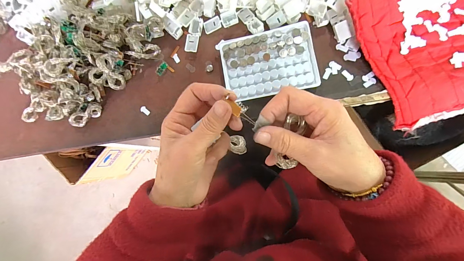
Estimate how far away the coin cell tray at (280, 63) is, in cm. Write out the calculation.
Edge pixels: (223, 73), (314, 52)
Real size ≈ 13.8 cm
Apparent size = √((314 - 223)² + (73 - 52)²) = 93 px
Focal length ≈ 230 px
Depth = focal length · real size / apparent size = 230 · 13.8 / 93 = 34.1 cm
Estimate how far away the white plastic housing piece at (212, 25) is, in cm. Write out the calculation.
Edge pixels: (204, 29), (220, 21)
Real size ≈ 2.9 cm
Apparent size = √((220 - 204)² + (29 - 21)²) = 18 px
Depth = focal length · real size / apparent size = 230 · 2.9 / 18 = 37.1 cm
